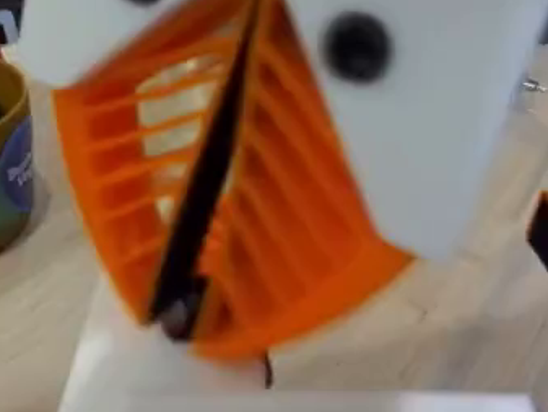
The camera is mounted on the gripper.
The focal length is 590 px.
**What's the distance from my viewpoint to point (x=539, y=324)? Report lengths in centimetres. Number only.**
38.5

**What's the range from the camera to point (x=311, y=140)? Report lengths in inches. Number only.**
4.6

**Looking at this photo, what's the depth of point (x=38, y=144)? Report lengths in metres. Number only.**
0.503

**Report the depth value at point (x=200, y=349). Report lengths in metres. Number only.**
0.147

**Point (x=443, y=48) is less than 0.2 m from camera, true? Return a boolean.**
true

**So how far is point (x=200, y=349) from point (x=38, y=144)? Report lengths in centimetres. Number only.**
41.1

